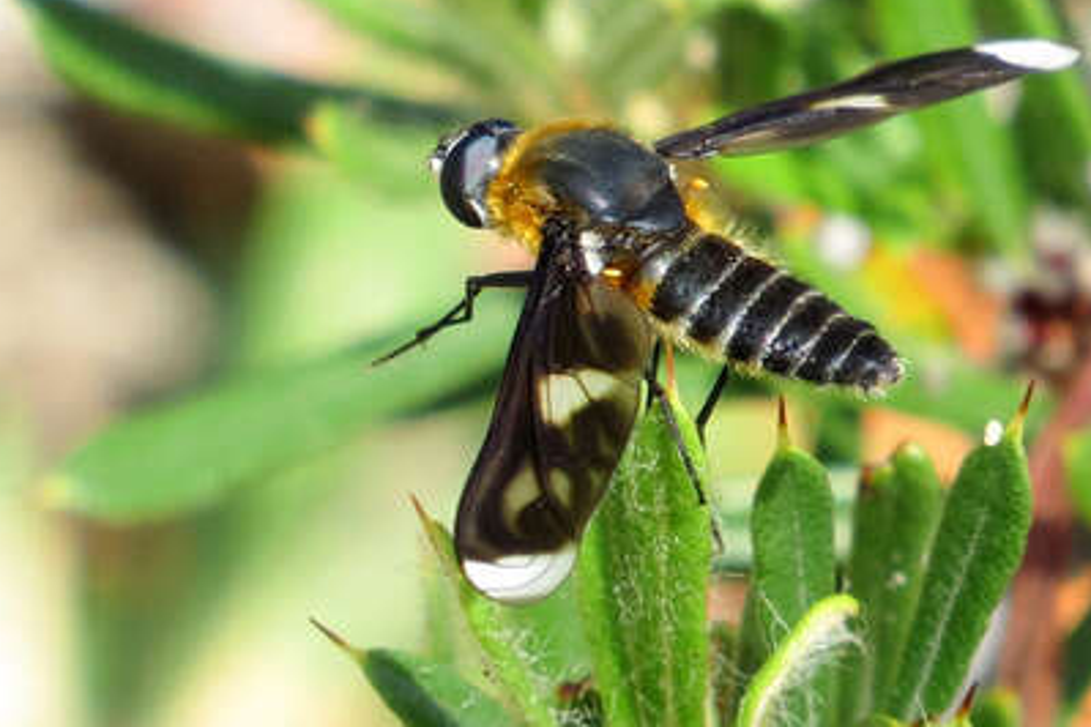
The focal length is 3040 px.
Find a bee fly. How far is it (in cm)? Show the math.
Pixel: (649, 296)
Edge pixels: (458, 515), (1032, 39)
Size in pixels = sqrt((1032 - 458)**2 + (515 - 39)**2) = 746 px
True size ~ 2.0 cm
Distance = focal length * true size / size in pixels = 3040 * 2.0 / 746 = 8.2 cm
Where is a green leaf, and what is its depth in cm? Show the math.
Pixel: (263, 424)
Edge pixels: (45, 496), (504, 337)
Size in pixels = sqrt((504 - 45)**2 + (496 - 337)**2) = 486 px
True size ~ 1.4 cm
Distance = focal length * true size / size in pixels = 3040 * 1.4 / 486 = 8.8 cm
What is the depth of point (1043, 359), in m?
0.09
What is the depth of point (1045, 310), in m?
0.09
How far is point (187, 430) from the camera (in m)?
0.09
